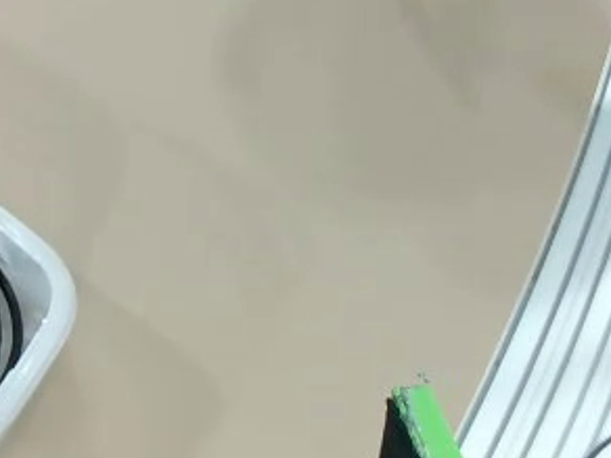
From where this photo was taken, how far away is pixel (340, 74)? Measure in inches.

Around 21.8 inches.

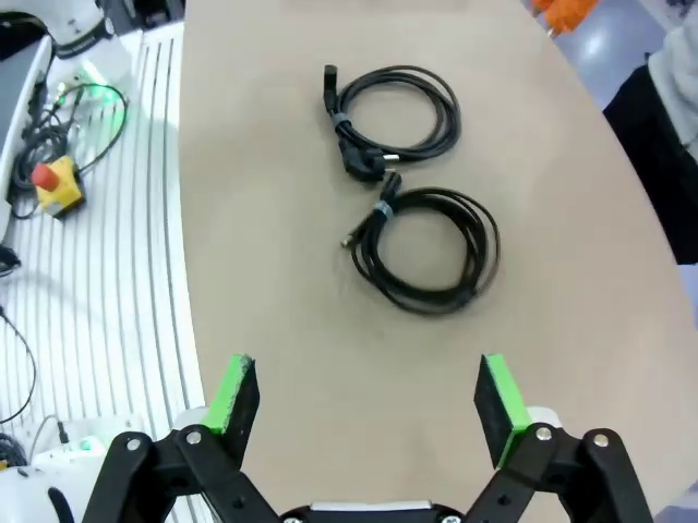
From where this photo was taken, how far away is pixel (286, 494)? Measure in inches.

Around 12.5 inches.

